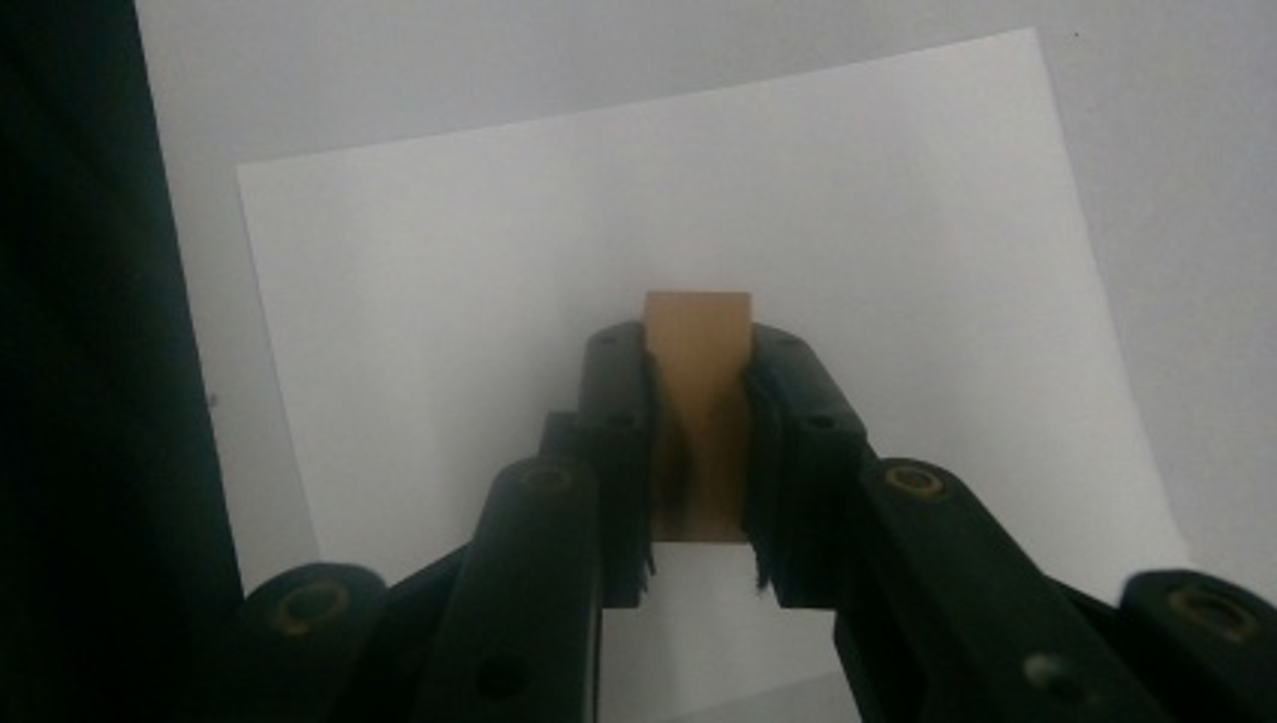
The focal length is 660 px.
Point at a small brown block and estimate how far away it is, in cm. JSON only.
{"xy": [697, 323], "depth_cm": 9.2}
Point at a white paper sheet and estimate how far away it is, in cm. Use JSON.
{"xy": [853, 191], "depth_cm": 12.1}
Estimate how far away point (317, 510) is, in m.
0.108
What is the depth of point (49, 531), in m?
0.104
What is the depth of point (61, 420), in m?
0.105
